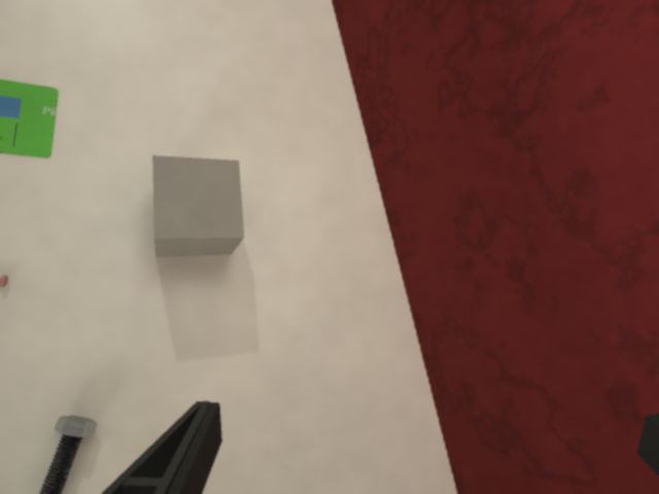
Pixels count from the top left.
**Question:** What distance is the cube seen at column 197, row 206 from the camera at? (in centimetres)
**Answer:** About 25.9 centimeters.

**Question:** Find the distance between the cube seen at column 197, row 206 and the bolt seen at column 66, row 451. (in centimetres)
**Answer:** About 16.2 centimeters.

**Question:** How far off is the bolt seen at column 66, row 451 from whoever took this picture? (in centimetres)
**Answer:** About 23.8 centimeters.

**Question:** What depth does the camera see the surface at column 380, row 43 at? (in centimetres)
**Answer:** About 70.7 centimeters.

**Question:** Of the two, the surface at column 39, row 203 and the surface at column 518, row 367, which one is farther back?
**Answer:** The surface at column 518, row 367.

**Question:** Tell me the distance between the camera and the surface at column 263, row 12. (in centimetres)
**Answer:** About 37.5 centimeters.

